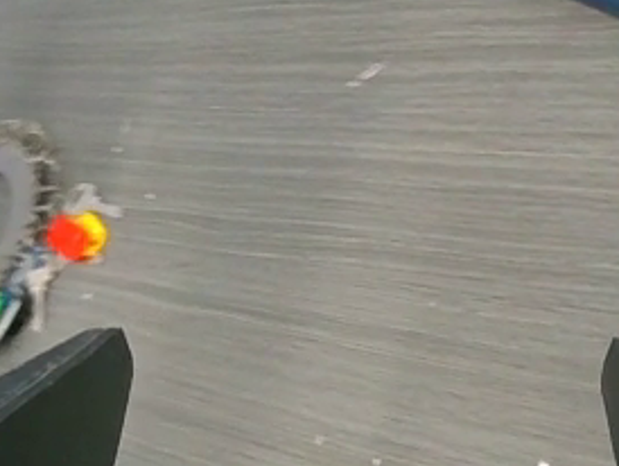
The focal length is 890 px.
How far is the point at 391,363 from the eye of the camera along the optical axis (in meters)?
0.420

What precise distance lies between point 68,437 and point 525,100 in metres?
0.349

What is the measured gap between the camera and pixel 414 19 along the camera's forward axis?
0.493 metres

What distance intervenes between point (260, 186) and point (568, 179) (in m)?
0.182

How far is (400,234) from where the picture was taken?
44.4 cm

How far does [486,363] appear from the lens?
392 mm

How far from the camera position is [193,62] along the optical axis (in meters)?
0.585

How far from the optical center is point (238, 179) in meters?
0.523

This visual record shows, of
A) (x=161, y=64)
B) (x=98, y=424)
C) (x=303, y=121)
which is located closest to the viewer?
(x=98, y=424)

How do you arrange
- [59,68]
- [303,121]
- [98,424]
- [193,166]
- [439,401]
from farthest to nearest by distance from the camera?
[59,68] > [193,166] > [303,121] > [439,401] > [98,424]

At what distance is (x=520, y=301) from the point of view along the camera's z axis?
15.49 inches

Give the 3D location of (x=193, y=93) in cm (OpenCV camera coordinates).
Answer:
(-7.3, -8.8, 57.4)

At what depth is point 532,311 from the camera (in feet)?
1.275

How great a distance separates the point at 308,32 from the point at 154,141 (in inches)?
4.87

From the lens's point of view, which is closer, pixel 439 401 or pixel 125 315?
pixel 439 401

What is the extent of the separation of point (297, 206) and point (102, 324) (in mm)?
146

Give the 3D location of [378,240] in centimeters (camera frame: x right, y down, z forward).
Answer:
(3.6, 0.4, 45.1)

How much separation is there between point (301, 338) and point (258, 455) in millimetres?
62

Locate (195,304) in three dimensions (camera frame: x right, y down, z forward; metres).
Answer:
(-0.064, 0.040, 0.505)

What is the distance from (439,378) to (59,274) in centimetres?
28.7

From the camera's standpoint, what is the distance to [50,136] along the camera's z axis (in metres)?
0.645

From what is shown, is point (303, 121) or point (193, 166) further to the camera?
point (193, 166)

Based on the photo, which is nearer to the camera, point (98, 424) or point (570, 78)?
point (98, 424)
